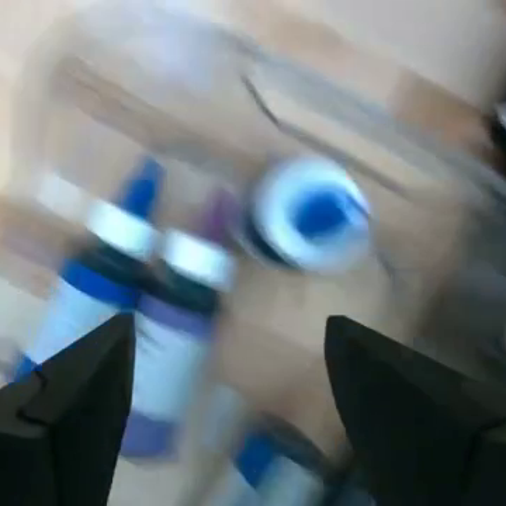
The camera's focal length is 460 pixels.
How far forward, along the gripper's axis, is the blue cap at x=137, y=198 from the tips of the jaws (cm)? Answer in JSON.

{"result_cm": 9.7}

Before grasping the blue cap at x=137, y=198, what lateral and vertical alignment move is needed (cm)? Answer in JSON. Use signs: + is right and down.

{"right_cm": -3.3, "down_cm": -0.9}

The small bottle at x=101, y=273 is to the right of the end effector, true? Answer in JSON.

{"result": false}

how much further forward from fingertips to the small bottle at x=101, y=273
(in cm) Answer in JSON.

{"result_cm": 7.6}

